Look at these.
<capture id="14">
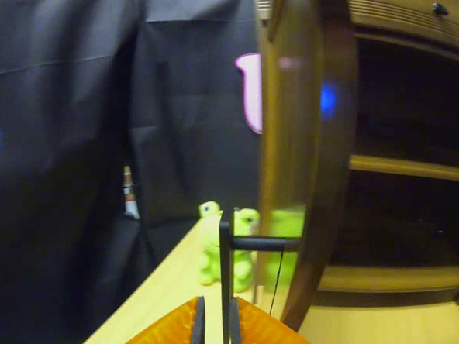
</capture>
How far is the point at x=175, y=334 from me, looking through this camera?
83 millimeters
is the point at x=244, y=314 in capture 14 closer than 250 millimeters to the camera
Yes
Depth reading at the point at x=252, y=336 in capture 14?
80 millimeters
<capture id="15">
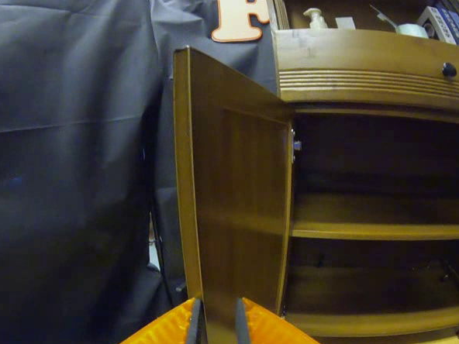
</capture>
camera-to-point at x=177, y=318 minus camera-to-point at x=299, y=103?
-246 millimeters
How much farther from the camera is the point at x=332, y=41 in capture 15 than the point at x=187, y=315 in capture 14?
197 millimeters
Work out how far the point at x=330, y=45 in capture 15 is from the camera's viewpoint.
301 millimeters
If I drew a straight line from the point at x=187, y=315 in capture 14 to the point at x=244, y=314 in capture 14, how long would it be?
28 millimeters
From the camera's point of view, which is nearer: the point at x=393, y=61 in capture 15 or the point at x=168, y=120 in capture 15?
The point at x=393, y=61 in capture 15
